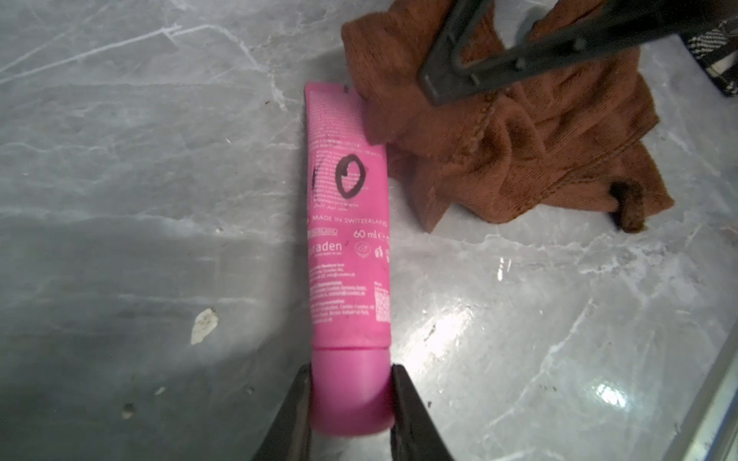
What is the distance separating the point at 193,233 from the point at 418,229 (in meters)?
0.11

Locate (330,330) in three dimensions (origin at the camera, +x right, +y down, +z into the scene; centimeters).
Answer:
(-1.0, 3.2, 9.0)

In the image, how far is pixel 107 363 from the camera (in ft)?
0.32

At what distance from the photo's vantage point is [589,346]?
0.468 ft

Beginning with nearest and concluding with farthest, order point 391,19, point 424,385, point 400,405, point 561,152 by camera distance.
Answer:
point 400,405 → point 391,19 → point 424,385 → point 561,152

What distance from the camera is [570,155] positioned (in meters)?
0.16

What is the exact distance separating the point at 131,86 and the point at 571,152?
0.796ft

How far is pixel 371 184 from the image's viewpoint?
111 mm

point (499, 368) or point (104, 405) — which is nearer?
point (104, 405)

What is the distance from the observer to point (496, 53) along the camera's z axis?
0.305 ft

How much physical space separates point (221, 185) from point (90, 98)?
0.228 feet

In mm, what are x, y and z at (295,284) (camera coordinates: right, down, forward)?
(-29, 23, 118)

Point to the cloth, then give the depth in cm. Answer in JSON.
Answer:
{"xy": [518, 152], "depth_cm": 14.5}

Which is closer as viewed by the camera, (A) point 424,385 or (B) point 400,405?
(B) point 400,405

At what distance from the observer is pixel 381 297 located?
0.10 m

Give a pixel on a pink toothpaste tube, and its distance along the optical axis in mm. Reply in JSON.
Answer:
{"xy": [348, 240], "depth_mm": 101}

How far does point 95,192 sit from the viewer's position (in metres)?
0.11

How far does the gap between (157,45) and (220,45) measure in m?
0.03

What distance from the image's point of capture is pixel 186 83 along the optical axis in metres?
0.13
